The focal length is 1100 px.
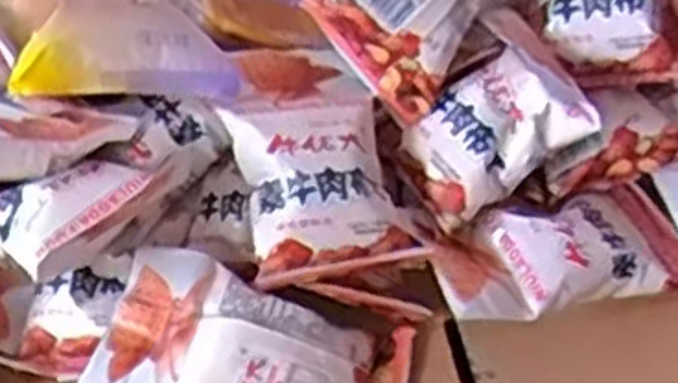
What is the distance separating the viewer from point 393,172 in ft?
1.74

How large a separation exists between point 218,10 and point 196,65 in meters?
0.07

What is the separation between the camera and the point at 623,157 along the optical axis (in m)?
0.53

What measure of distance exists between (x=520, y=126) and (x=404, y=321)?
0.10 meters

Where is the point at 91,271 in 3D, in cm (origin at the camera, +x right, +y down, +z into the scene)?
(-11.6, 3.7, 50.8)

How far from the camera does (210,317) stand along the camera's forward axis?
477mm

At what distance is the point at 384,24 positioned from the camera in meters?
0.50

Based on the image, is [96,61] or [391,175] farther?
[391,175]

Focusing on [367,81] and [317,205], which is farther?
[367,81]

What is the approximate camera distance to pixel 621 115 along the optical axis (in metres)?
0.53

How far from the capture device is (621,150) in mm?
533

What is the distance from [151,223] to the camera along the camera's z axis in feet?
1.72

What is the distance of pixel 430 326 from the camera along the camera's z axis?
1.673 feet

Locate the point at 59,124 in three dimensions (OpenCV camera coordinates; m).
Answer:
(-0.114, -0.027, 0.443)

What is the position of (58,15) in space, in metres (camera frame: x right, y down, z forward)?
(-0.120, -0.075, 0.467)

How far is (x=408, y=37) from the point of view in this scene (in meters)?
0.50

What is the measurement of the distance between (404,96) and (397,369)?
12.6 centimetres

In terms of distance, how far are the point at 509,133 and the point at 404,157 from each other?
50 mm

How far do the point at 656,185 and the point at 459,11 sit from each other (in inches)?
5.24

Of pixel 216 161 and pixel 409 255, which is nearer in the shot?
pixel 409 255

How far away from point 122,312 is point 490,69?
204mm
